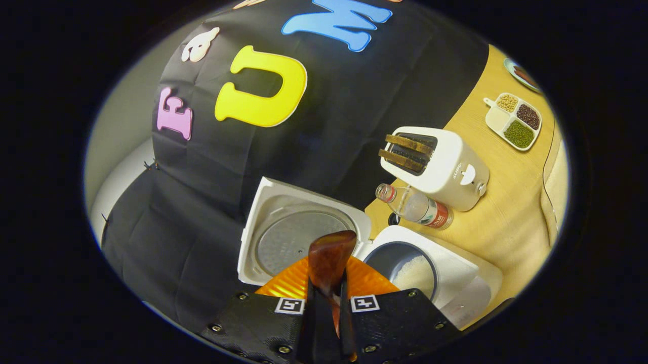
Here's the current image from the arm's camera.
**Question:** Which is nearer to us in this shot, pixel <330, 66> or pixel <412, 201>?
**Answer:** pixel <412, 201>

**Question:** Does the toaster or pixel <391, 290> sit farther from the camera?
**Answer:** the toaster

